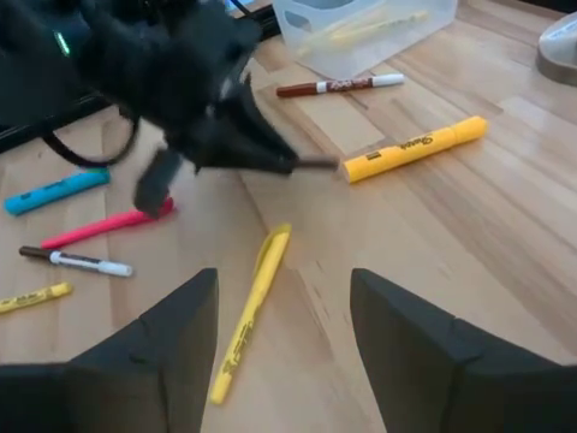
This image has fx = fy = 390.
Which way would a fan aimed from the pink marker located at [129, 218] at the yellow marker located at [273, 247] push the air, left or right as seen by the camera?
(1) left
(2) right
(2) right
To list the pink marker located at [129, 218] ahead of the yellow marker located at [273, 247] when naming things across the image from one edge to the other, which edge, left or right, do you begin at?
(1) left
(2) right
(1) left
